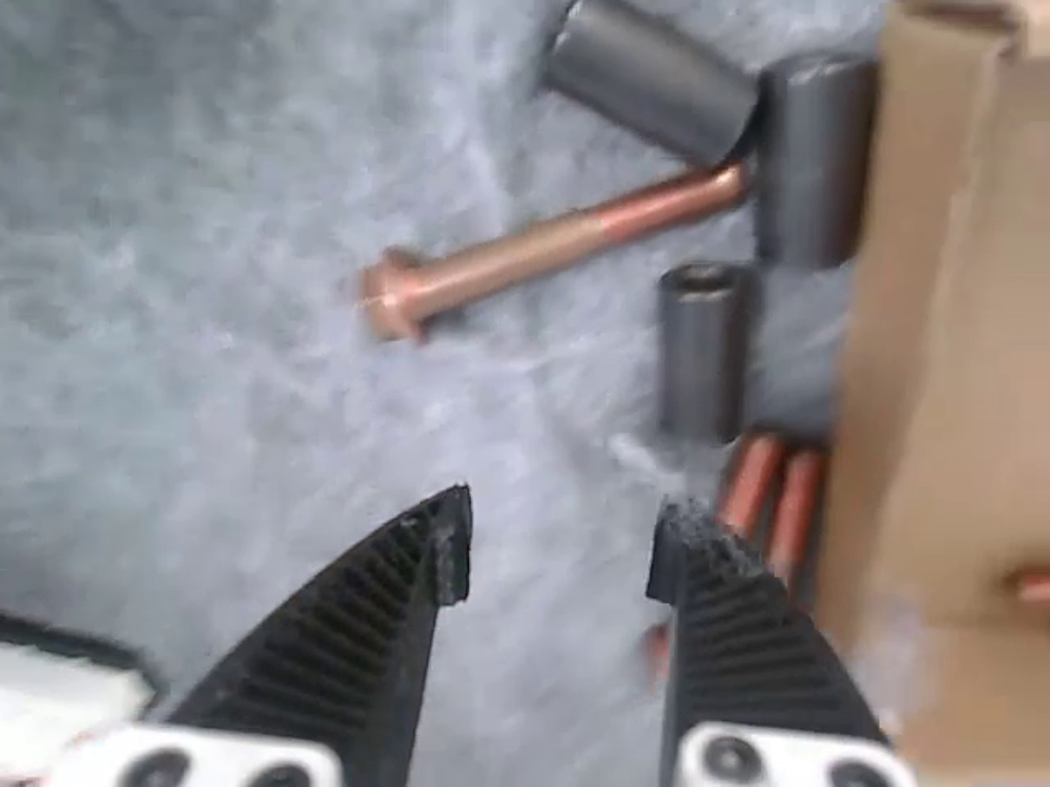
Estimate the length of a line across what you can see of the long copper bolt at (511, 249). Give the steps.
Actual size ≈ 7.5 cm
Edge pixels: (365, 310), (696, 172)
Apparent size = √((696 - 365)² + (310 - 172)²) = 359 px
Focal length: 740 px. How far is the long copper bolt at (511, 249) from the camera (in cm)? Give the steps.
Depth = focal length × actual size / apparent size = 740 × 7.5 / 359 = 15.5 cm
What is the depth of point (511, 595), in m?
0.20
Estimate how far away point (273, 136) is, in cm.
15.0
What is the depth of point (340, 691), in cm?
8.5
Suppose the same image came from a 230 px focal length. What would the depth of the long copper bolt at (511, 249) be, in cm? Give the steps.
Depth = focal length × actual size / apparent size = 230 × 7.5 / 359 = 4.8 cm
